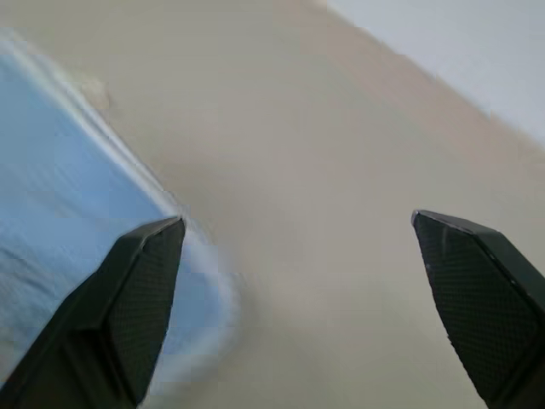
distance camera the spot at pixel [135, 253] about 7.0 cm
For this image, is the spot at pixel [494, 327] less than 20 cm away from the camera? yes
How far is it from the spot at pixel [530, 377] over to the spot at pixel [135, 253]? about 7.9 cm
